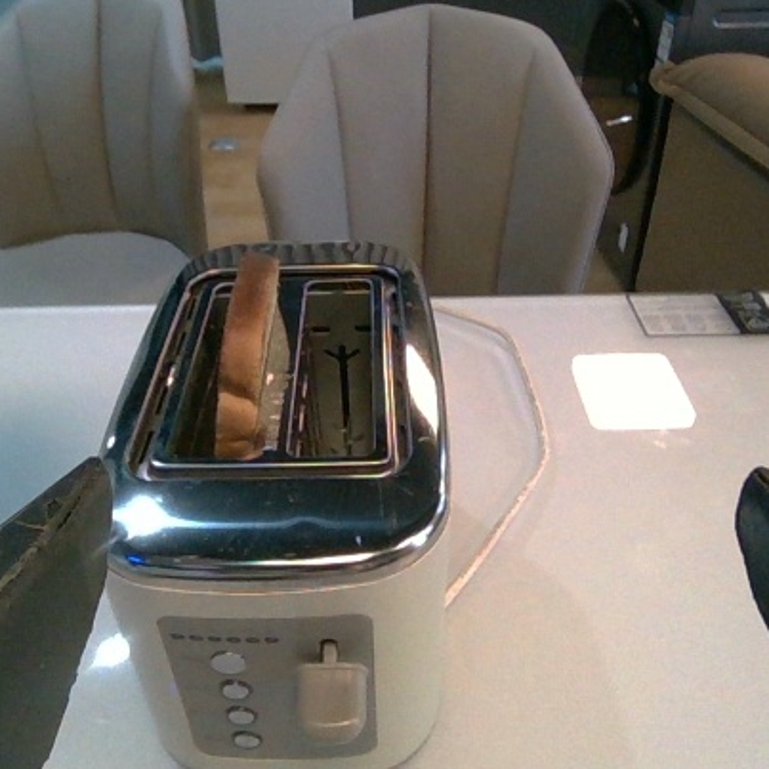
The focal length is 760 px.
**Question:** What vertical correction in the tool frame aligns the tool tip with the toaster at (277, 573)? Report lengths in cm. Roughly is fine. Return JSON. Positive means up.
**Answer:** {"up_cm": -15}

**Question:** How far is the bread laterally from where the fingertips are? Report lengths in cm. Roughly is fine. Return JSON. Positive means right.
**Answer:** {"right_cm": -6}

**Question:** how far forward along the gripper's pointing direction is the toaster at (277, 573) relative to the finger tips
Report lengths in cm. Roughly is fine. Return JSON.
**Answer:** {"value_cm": 12}

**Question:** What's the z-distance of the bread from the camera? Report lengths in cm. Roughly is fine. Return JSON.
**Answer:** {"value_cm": 34}

